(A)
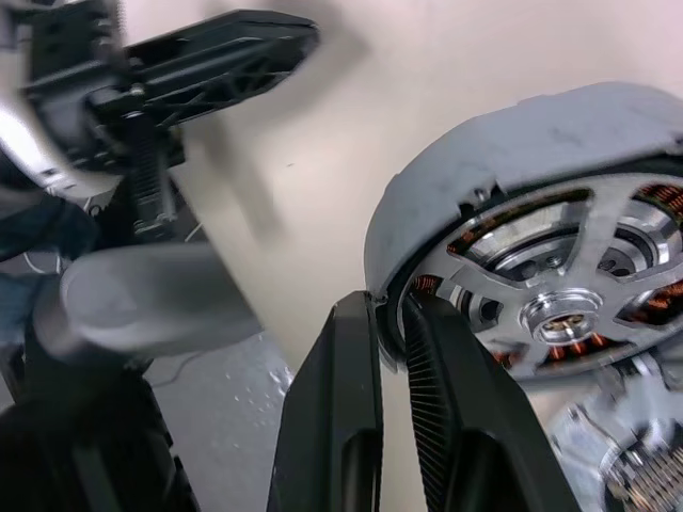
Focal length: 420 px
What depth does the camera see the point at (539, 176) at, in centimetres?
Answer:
7.0
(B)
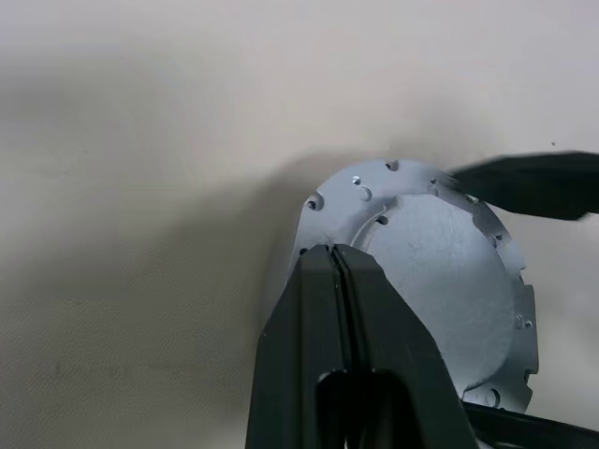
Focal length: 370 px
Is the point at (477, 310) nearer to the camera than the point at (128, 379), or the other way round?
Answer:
point at (128, 379)
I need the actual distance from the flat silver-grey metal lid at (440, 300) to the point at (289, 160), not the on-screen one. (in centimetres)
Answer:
7.0
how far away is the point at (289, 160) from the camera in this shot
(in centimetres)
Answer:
13.6
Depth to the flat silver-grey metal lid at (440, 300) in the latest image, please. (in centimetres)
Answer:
11.3
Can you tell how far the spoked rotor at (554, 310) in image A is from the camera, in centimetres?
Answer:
9.5
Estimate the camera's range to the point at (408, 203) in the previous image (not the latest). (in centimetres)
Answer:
8.7
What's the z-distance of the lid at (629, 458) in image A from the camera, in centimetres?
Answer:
14.9
